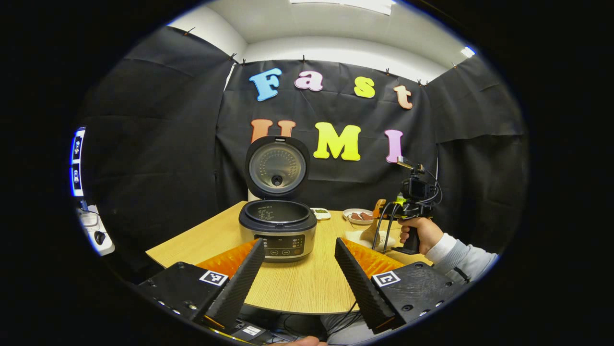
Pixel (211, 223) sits 0.519 m from the camera.
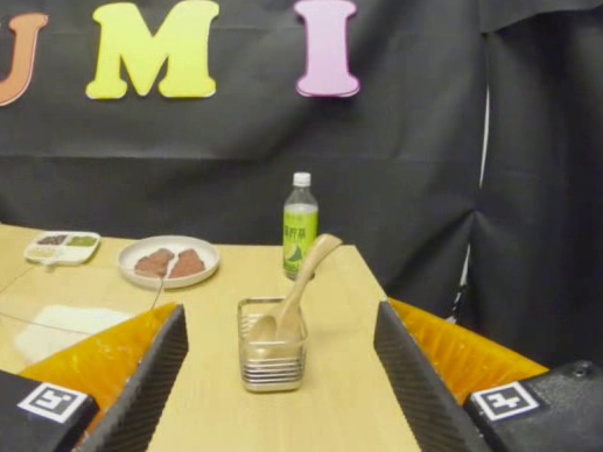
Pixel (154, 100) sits 0.880 m from the camera.
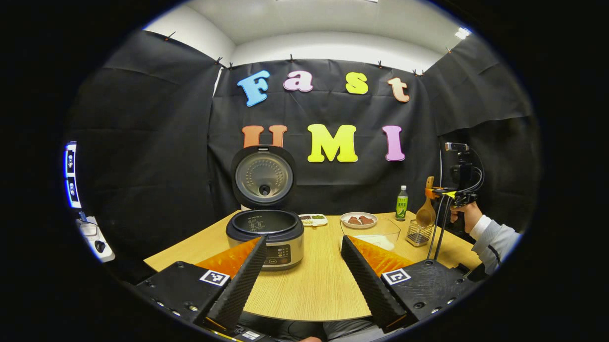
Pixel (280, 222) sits 0.476 m from the camera.
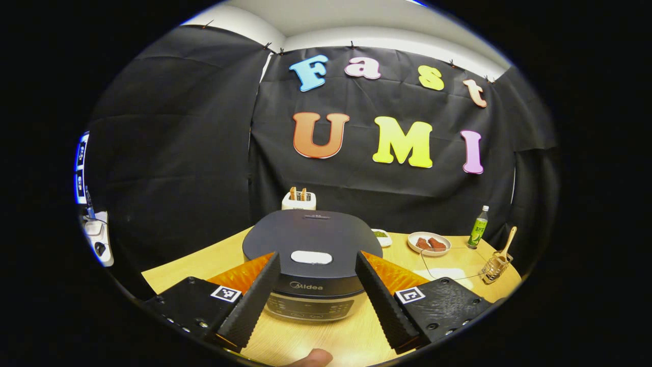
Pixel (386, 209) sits 0.770 m from the camera.
